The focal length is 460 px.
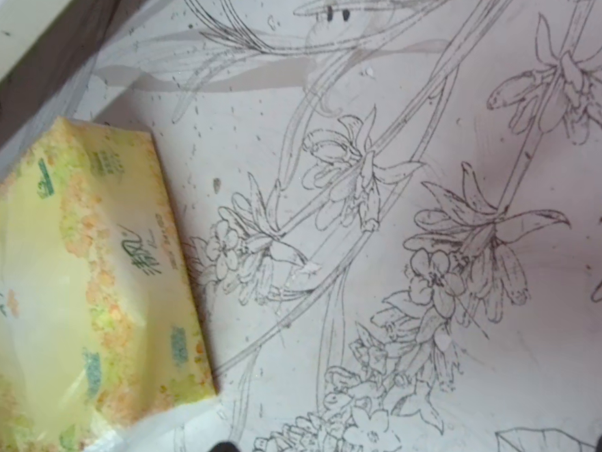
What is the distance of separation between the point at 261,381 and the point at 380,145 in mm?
103

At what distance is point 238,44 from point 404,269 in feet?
0.399

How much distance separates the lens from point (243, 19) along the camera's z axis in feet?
0.691

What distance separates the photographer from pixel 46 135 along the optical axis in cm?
23.0

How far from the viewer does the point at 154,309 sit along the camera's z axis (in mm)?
206

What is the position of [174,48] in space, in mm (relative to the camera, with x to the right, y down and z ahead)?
(-57, -80, 242)

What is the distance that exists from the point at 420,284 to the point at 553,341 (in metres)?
0.046

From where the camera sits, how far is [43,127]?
0.325m

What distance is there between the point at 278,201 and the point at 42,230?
10.5cm

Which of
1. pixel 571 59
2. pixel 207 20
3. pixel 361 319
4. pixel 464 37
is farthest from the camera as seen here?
pixel 207 20

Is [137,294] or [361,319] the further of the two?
[137,294]

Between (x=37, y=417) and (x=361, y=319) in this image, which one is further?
(x=37, y=417)

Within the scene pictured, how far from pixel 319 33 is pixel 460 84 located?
0.065 meters

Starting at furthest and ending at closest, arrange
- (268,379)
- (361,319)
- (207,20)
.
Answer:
1. (207,20)
2. (268,379)
3. (361,319)

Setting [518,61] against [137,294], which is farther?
[137,294]

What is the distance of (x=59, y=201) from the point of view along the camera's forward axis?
224 millimetres

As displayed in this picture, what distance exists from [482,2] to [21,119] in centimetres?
30.7

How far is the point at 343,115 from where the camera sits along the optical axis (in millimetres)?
174

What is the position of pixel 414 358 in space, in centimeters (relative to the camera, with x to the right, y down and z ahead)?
(3.9, 4.2, 15.2)

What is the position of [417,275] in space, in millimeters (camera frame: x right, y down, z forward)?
(40, 16, 152)

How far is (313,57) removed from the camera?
184 mm

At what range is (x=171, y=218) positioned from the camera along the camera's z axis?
23.5 centimetres

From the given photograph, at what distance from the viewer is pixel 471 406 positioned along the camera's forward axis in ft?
0.454
